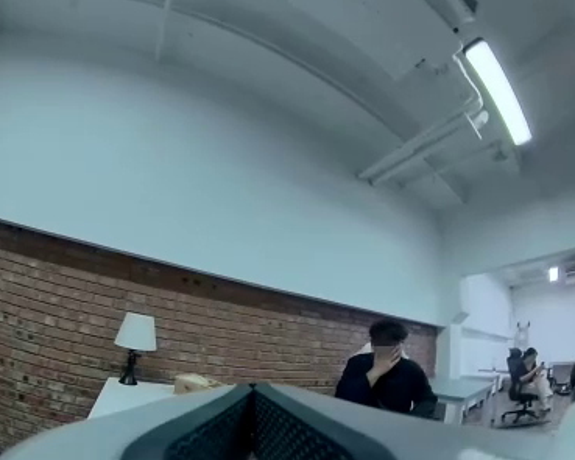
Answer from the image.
how far away is the point at (189, 72) from the point at (379, 306)
I need it in feet.
8.8

Is the point at (130, 181) less than 2 feet away from where the picture was taken? Answer yes or no.
no

Along the viewing direction, how far away is the point at (261, 147) (feet)?
6.2

Guess how far the point at (144, 125) is from the lens. I need it in feet.
4.6

How far away does the point at (379, 306) sit from the point where this was shot (feet)?
6.8

Between the point at (144, 125) and the point at (130, 181), how far is it (feet)?
1.5

If I'm looking through this camera, how far away is the point at (363, 127) (feet)?
7.8

Checking: how far is the point at (189, 72) from my camera right now (feet)?
5.8

